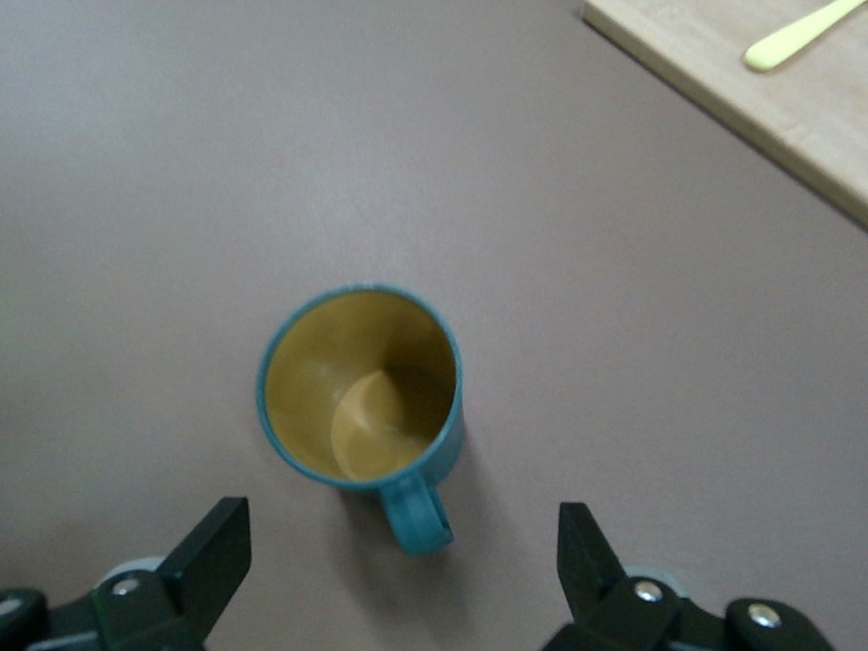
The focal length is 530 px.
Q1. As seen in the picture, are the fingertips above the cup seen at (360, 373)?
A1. no

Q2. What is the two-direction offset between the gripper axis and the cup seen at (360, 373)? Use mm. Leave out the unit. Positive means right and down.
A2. [-33, -27]

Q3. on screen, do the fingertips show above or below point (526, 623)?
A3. above

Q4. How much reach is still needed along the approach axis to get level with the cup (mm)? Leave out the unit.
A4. 132

